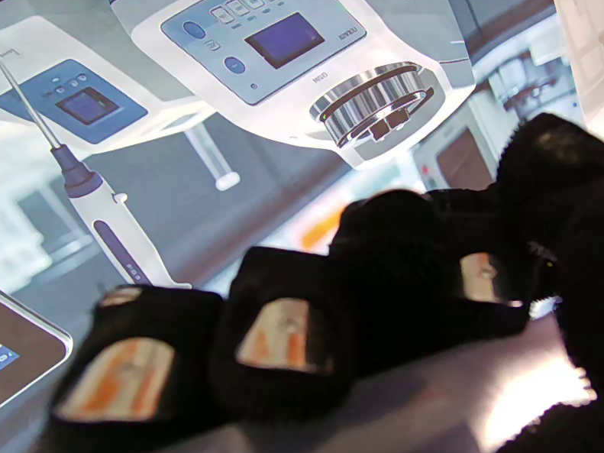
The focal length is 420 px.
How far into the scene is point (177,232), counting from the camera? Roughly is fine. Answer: Roughly 59 centimeters
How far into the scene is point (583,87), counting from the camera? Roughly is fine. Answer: Roughly 206 centimeters
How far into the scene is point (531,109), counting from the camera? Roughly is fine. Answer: Roughly 110 centimeters
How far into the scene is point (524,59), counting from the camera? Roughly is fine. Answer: Roughly 107 centimeters
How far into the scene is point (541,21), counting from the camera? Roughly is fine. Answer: Roughly 105 centimeters
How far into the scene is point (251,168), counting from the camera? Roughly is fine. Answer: Roughly 65 centimeters
